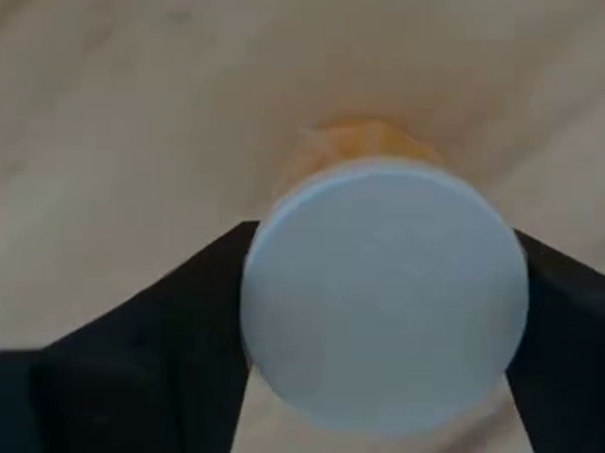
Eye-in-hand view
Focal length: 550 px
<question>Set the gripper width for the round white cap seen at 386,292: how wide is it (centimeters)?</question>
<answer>4.3 cm</answer>
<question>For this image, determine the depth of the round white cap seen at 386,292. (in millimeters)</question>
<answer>79 mm</answer>
